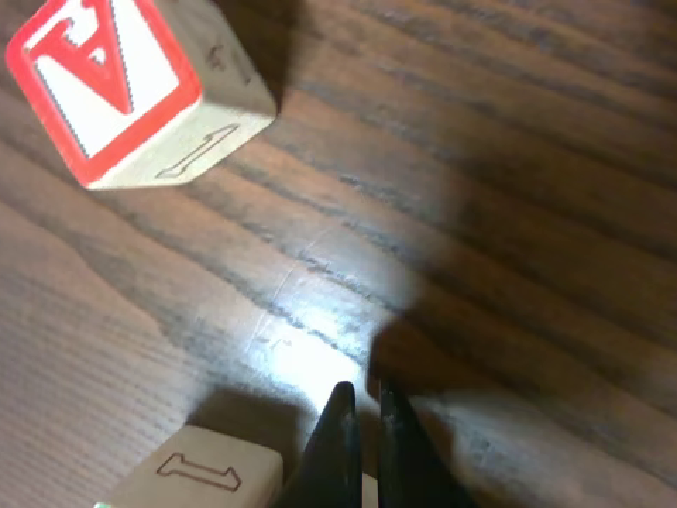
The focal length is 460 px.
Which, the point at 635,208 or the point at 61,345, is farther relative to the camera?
the point at 61,345

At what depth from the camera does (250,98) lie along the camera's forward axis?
0.291 feet

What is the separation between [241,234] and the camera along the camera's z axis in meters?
0.107

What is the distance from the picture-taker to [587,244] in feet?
0.284

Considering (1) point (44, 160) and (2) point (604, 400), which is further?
(1) point (44, 160)

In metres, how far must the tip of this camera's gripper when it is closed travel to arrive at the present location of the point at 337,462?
0.032

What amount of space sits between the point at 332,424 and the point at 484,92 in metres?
0.067

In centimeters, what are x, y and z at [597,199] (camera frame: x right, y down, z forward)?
(4.9, -1.0, 8.5)

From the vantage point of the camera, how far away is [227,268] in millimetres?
110

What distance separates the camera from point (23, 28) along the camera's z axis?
0.079m

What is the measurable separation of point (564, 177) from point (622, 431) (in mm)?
53

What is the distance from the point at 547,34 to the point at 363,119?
0.124 feet

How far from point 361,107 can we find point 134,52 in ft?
0.141

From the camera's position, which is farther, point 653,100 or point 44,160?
point 44,160

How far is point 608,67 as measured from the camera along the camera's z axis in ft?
0.265

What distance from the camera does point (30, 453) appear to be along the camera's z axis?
140mm

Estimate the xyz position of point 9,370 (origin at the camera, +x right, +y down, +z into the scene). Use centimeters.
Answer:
(-9.6, 3.4, 13.7)

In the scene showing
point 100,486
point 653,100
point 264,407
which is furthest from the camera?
point 100,486

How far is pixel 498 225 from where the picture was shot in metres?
0.091

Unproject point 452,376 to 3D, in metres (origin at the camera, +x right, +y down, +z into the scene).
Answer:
(0.025, 0.027, 0.099)

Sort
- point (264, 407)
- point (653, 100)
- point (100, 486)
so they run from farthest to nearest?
point (100, 486), point (264, 407), point (653, 100)

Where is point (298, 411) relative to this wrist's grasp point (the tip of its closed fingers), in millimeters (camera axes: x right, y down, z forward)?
(-13, 4, 16)

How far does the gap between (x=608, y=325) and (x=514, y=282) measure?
0.78 inches

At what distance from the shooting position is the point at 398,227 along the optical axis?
0.097 meters

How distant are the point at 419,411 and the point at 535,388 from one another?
0.025m

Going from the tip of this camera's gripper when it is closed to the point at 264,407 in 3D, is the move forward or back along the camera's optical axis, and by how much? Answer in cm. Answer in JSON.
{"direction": "forward", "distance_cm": 1.9}

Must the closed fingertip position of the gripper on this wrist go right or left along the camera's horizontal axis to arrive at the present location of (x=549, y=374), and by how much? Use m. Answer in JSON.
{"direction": "right", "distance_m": 0.040}
